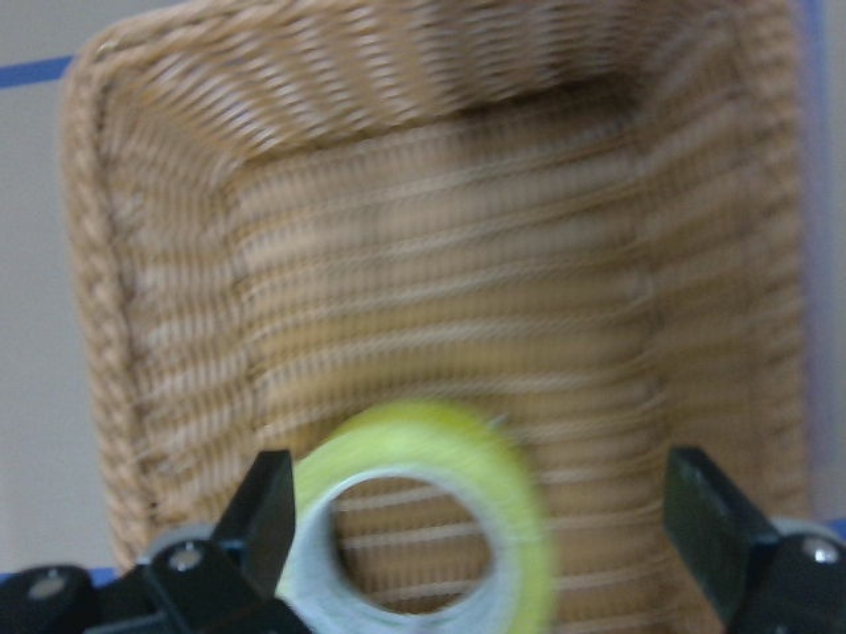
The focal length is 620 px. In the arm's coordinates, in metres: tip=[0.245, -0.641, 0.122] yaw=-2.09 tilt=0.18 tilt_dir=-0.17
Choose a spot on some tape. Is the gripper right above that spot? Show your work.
Tape: pixel (439, 443)
Where the gripper would land: (482, 397)
Offset right in the picture ≈ -0.015 m
Offset up in the picture ≈ -0.010 m
Picture right, in the arm's axes = (cos(yaw), sin(yaw)) = (cos(-2.09), sin(-2.09)) = (-0.496, -0.868)
Picture up, in the arm's axes = (-sin(yaw), cos(yaw)) = (0.868, -0.496)
Move = offset right × picture right + offset up × picture up = -0.015 × (-0.496, -0.868) + (-0.010) × (0.868, -0.496) = (-0.001, 0.018) m
Goal = tip + move = (0.245, -0.641) + (-0.001, 0.018) = (0.244, -0.623) m
Length of the move = √((-0.001)² + 0.018²) = 0.018 m
Lined up (within 0.02 m)? 0.018 < 0.02, so yes
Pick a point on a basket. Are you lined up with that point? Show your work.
Basket: pixel (521, 210)
Where the gripper would land: (482, 397)
Offset right in the picture ≈ 0.017 m
Offset up in the picture ≈ 0.078 m
Picture right, in the arm's axes = (cos(yaw), sin(yaw)) = (cos(-2.09), sin(-2.09)) = (-0.496, -0.868)
Picture up, in the arm's axes = (-sin(yaw), cos(yaw)) = (0.868, -0.496)
Move = offset right × picture right + offset up × picture up = 0.017 × (-0.496, -0.868) + 0.078 × (0.868, -0.496) = (0.059, -0.053) m
Goal = tip + move = (0.245, -0.641) + (0.059, -0.053) = (0.304, -0.694) m
Length of the move = √(0.059² + (-0.053)²) = 0.079 m
Lined up (within 0.02 m)? 0.079 ≥ 0.02, so no
